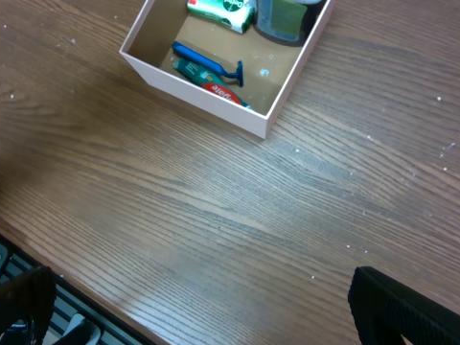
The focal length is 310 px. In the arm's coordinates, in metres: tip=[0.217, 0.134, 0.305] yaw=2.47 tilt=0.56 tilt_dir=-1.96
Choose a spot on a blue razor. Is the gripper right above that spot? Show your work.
Blue razor: pixel (182, 51)
Spot straight below the gripper: (239, 222)
Gap right in the image: about -0.076 m
Gap up in the image: about 0.232 m
Image right, in the arm's axes = (cos(yaw), sin(yaw)) = (cos(2.47), sin(2.47)) = (-0.783, 0.622)
Image up, in the arm's axes = (-sin(yaw), cos(yaw)) = (-0.622, -0.783)
Move = gap right * image right + gap up * image up = -0.076 * (-0.783, 0.622) + 0.232 * (-0.622, -0.783) = (-0.085, -0.229) m
Target = tip + move = (0.217, 0.134) + (-0.085, -0.229) = (0.132, -0.095) m
Distance to move = sqrt((-0.085)^2 + (-0.229)^2) = 0.244 m
Lined up (within 0.02 m)? 0.244 >= 0.02, so no
